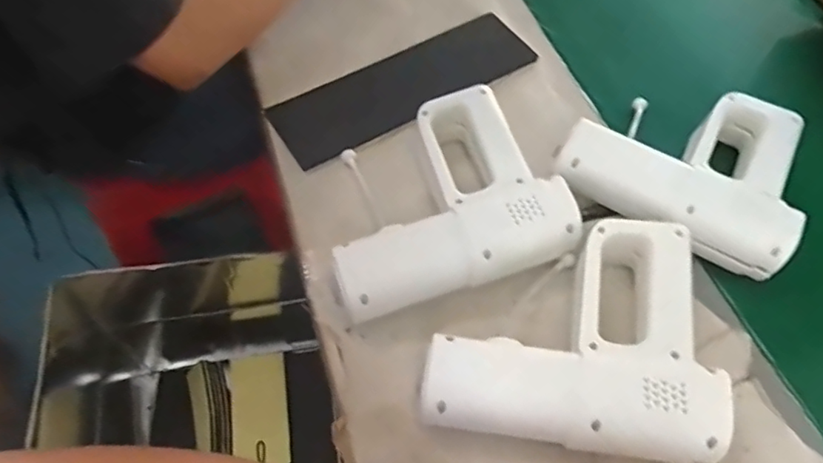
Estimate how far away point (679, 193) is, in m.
0.519
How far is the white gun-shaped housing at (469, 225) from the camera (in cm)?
51.4
